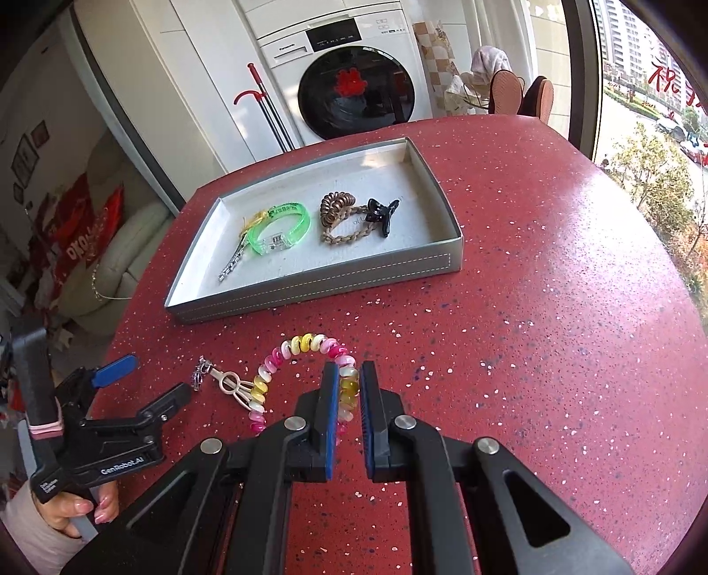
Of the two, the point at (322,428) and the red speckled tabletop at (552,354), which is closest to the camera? the point at (322,428)
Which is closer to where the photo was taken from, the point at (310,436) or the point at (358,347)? the point at (310,436)
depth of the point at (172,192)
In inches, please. about 37.1in
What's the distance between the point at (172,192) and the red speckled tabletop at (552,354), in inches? about 51.5in
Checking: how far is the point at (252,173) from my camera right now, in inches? about 18.3in
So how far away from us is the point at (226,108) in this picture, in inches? about 36.1in
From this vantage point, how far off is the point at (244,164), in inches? about 41.8in
